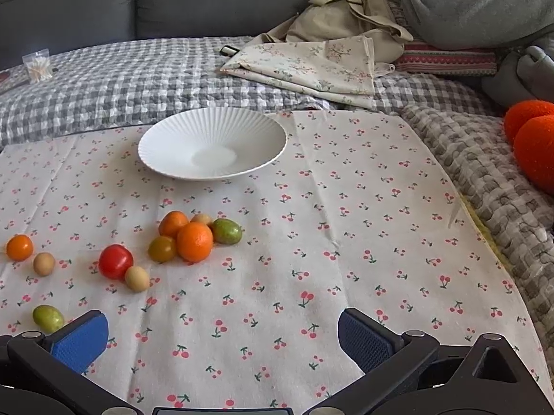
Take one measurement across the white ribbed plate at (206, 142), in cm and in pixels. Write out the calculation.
Physical span: about 21.2 cm
Edges: (138, 148), (286, 138)
Span in pixels = sqrt((286 - 138)^2 + (148 - 138)^2) = 148 px
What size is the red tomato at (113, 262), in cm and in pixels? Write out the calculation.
Physical span: about 3.7 cm
Edges: (104, 275), (125, 247)
Span in pixels = sqrt((125 - 104)^2 + (275 - 247)^2) = 35 px
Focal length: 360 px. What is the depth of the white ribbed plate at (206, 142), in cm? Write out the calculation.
Distance from the camera = focal length * physical span / span in pixels = 360 * 21.2 / 148 = 51.6 cm
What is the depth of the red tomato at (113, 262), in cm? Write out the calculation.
Distance from the camera = focal length * physical span / span in pixels = 360 * 3.7 / 35 = 38.1 cm
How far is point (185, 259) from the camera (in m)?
0.379
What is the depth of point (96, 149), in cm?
58.1
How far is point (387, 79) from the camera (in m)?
0.629
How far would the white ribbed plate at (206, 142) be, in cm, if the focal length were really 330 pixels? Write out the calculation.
Distance from the camera = focal length * physical span / span in pixels = 330 * 21.2 / 148 = 47.3 cm
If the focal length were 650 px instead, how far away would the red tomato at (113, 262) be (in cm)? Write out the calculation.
Distance from the camera = focal length * physical span / span in pixels = 650 * 3.7 / 35 = 68.7 cm
